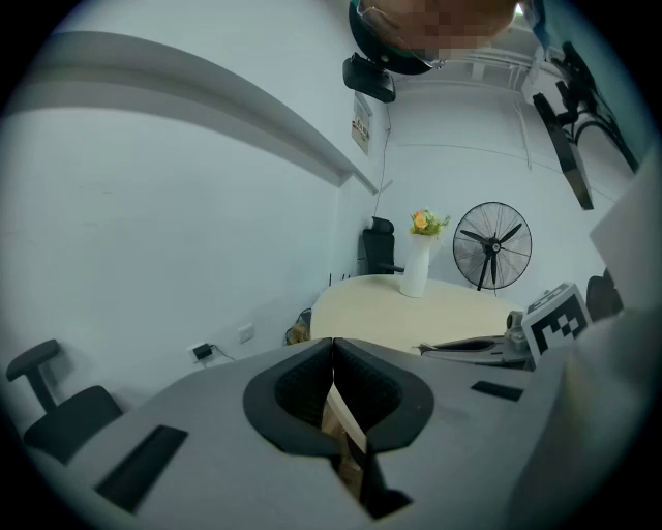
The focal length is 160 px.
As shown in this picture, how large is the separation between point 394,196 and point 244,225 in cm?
174.1

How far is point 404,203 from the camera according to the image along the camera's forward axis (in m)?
1.714

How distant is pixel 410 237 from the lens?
1.744m

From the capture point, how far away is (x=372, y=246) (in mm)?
1588

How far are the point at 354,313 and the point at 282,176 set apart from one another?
779 mm

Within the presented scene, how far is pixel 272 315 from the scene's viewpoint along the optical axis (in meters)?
0.931

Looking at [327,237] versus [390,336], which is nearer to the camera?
[390,336]

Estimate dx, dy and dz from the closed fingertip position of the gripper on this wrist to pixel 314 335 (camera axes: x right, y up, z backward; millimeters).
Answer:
(-39, -102, -199)

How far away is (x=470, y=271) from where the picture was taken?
122.6 cm

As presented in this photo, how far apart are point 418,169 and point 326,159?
1254mm

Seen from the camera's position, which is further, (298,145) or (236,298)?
(298,145)

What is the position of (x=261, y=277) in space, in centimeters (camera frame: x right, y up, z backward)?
(-37.2, -8.7, -80.5)

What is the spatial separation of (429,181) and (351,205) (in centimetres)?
109.0

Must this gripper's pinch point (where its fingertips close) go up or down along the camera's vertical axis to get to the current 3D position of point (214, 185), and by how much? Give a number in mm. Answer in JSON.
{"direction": "up", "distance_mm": 355}

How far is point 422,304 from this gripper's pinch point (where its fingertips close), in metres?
0.519

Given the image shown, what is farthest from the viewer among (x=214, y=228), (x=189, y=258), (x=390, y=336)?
(x=214, y=228)

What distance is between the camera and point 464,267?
48.91 inches

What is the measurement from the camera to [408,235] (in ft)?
5.746

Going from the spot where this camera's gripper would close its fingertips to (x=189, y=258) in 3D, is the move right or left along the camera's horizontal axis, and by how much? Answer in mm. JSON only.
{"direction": "left", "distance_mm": 543}

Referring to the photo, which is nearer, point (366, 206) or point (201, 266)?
point (201, 266)

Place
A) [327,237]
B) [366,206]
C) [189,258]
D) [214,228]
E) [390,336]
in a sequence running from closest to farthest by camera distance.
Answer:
[390,336]
[189,258]
[214,228]
[327,237]
[366,206]

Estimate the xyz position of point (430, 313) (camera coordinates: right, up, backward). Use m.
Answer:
(0.324, -0.164, -0.438)

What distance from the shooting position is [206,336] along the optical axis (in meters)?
0.575

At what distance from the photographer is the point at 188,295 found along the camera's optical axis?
493mm

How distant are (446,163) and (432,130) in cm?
46.5

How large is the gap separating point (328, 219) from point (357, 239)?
0.493 metres

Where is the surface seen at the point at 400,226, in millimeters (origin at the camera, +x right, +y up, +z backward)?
(863, 436, -1781)
